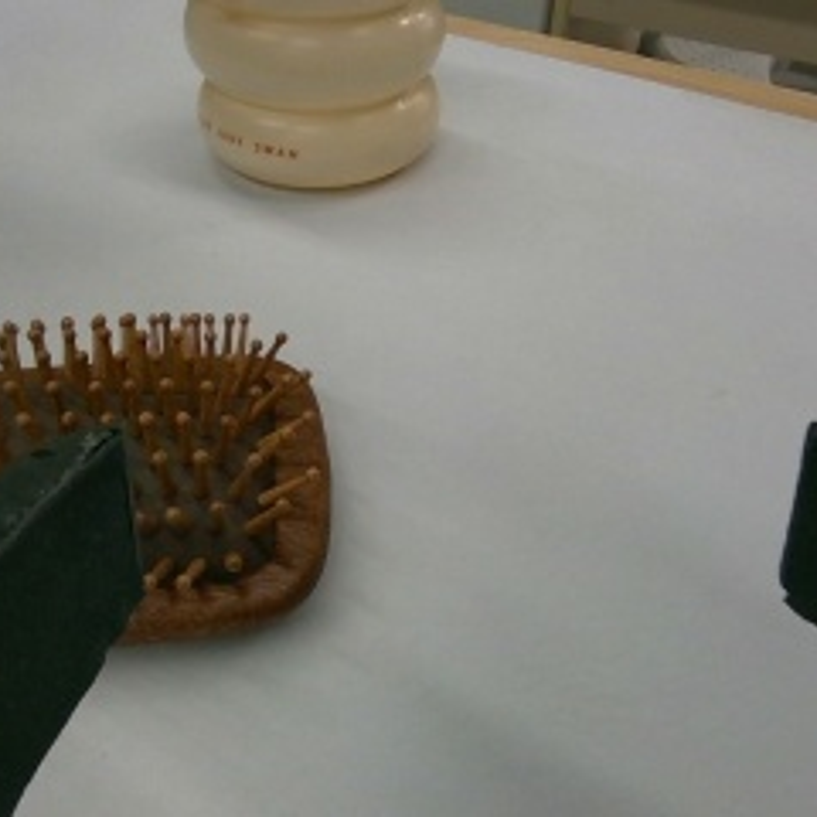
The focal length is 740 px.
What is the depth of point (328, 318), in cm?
24.4
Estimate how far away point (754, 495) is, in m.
0.194
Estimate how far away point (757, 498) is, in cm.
19.3
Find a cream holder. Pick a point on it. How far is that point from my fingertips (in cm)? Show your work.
Where the fingertips would meet: pixel (454, 464), depth ≈ 11.2 cm
Cream holder: pixel (321, 93), depth ≈ 26.9 cm
Forward = object depth - fingertip depth = 26.9 - 11.2 = 15.7 cm
Right of the fingertips ≈ -3.6 cm
Down from the fingertips ≈ -12.4 cm
Straight-line distance = √(forward² + right² + down²) = √(15.7² + (-3.6)² + (-12.4)²) = 20.3 cm
